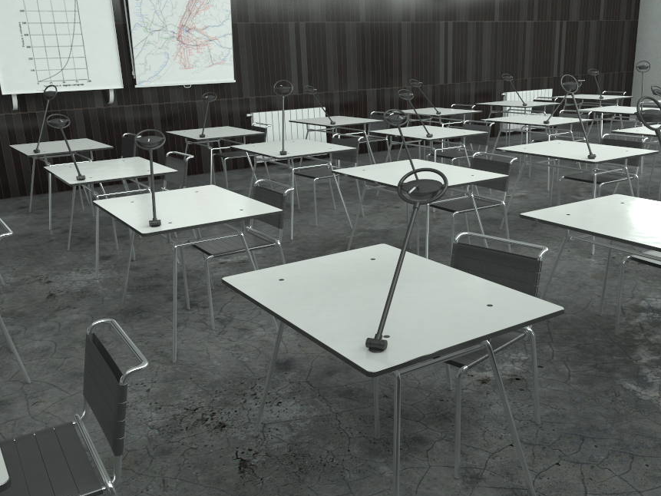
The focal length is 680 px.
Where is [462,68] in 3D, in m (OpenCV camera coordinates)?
(1.98, -2.69, 10.10)

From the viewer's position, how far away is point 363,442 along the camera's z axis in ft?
8.36

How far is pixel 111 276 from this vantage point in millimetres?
4560

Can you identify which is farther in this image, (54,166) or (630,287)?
(54,166)

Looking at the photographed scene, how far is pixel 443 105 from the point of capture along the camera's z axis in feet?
33.0

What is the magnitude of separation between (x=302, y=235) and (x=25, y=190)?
3.63 m

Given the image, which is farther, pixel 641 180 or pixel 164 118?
pixel 164 118

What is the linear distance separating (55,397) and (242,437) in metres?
0.92

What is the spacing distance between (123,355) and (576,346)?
218 cm

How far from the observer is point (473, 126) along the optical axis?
21.7ft

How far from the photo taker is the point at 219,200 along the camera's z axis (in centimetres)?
360

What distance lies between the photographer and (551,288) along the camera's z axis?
158 inches

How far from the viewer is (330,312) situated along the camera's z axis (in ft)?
6.61

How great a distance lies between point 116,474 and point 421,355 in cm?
80

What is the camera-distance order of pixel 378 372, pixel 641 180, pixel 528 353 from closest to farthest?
pixel 378 372 < pixel 528 353 < pixel 641 180

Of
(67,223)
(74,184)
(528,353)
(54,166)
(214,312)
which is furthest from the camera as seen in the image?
(67,223)

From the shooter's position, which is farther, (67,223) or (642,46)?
(642,46)

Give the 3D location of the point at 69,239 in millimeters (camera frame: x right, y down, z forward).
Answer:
(-1962, -62, 5159)

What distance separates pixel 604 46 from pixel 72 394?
1127 cm

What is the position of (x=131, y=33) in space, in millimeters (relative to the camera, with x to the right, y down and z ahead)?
(-2164, -2337, 7399)

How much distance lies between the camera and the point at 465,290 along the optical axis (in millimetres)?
2145

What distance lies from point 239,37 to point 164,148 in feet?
5.34

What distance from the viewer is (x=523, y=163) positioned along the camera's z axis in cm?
509
